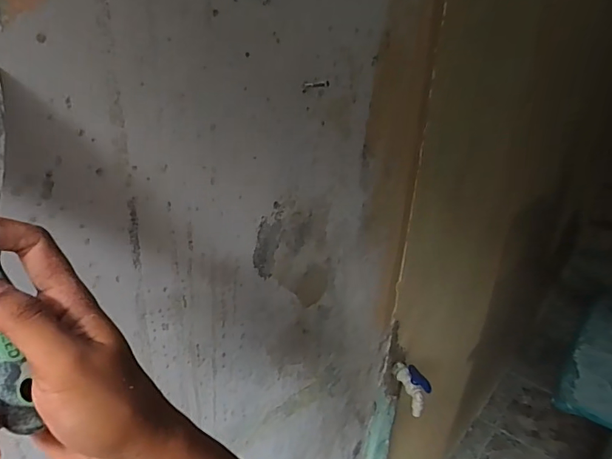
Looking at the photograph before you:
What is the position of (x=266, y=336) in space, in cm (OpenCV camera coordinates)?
(-4.9, 13.3, 54.7)

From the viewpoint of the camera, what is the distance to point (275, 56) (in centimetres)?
42.7

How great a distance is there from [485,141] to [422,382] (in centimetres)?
53.5

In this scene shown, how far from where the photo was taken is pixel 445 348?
3.669ft

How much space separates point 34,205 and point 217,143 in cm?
16.0

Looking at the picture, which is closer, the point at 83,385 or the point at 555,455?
the point at 83,385

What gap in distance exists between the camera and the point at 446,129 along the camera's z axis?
1115 millimetres

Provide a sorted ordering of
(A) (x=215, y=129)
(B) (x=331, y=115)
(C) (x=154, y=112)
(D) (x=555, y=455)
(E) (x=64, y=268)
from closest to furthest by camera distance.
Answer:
(E) (x=64, y=268)
(C) (x=154, y=112)
(A) (x=215, y=129)
(B) (x=331, y=115)
(D) (x=555, y=455)

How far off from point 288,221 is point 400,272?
342 mm

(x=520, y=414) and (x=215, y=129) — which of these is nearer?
(x=215, y=129)

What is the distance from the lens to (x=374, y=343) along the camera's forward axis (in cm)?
79.9

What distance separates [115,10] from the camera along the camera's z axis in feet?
1.013

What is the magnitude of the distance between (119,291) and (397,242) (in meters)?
0.493

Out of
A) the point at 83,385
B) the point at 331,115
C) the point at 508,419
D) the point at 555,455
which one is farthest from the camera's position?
the point at 508,419

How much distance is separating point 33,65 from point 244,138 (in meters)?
0.188

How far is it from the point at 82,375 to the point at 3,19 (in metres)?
0.218

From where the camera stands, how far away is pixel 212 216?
43.0 centimetres

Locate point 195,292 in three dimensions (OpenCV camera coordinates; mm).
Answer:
(-112, 64, 442)

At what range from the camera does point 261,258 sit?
50.3 cm

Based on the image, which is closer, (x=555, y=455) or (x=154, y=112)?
(x=154, y=112)

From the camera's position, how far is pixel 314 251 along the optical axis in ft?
1.883

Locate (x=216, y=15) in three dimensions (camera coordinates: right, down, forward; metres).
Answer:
(-0.075, -0.179, 0.368)

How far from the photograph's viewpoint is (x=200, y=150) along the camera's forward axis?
0.398 meters
